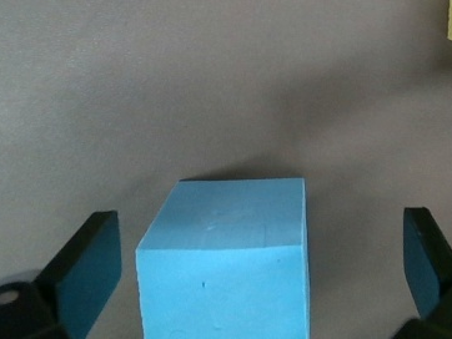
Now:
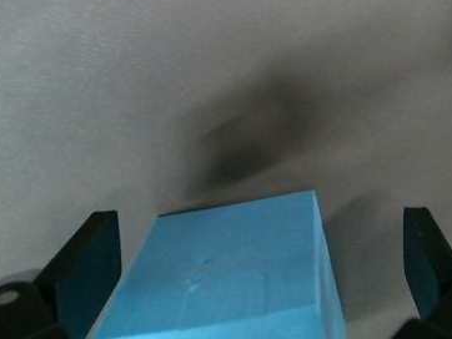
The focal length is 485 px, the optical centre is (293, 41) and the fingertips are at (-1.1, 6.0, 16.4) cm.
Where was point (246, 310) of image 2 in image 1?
[251, 244]
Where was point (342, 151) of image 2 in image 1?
[320, 151]
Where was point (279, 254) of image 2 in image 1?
[275, 214]
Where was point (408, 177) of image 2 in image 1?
[368, 175]
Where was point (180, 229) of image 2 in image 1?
[198, 191]
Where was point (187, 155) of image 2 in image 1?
[199, 149]
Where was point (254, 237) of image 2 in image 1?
[256, 202]
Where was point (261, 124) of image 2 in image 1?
[259, 127]
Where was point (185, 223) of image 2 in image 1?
[201, 188]
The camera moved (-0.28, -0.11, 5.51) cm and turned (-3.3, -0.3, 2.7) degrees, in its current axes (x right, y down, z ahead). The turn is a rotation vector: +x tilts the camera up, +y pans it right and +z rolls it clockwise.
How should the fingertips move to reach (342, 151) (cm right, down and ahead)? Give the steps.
In image 1: (320, 151)
Lens distortion: small
Without the rotation = (320, 151) rotated by (3.3, 0.3, -2.7) degrees = (327, 121)
Disparity in y = 121 - 151 = -30 px
Pixels from centre = 121 - 41 = 80 px
Depth = (focal length * move down - pixels from centre * move ahead) / disparity = (485 * (-0.11) - 80 * 5.51) / (-30) = (-53.35 - 440.8) / (-30) = -494.15 / (-30) = 16.5 cm
Right of the camera = (x - centre x) * depth / focal length = (342 - 293) * 16.5 / 485 = 1.7 cm
Down from the camera = (y - centre y) * depth / focal length = (151 - 41) * 16.5 / 485 = 3.7 cm
Offset = (right, down, depth) - fingertips = (1.7, 3.7, 16.5) - (-1.1, 6.0, 16.4) = (2.8, -2.3, 0.1) cm
Is that point where the fingertips would close? no
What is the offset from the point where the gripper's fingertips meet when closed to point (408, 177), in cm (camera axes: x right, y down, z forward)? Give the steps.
In image 1: (368, 175)
Lens distortion: small
Without the rotation = (368, 175) rotated by (3.3, 0.3, -2.7) degrees = (375, 142)
Disparity in y = 142 - 177 = -35 px
Pixels from centre = 142 - 41 = 101 px
Depth = (focal length * move down - pixels from centre * move ahead) / disparity = (485 * (-0.11) - 101 * 5.51) / (-35) = (-53.35 - 556.51) / (-35) = -609.86 / (-35) = 17.4 cm
Right of the camera = (x - centre x) * depth / focal length = (408 - 293) * 17.4 / 485 = 4.1 cm
Down from the camera = (y - centre y) * depth / focal length = (177 - 41) * 17.4 / 485 = 4.9 cm
Offset = (right, down, depth) - fingertips = (4.1, 4.9, 17.4) - (-1.1, 6.0, 16.4) = (5.2, -1.1, 1.0) cm
Is that point where the fingertips would close? no
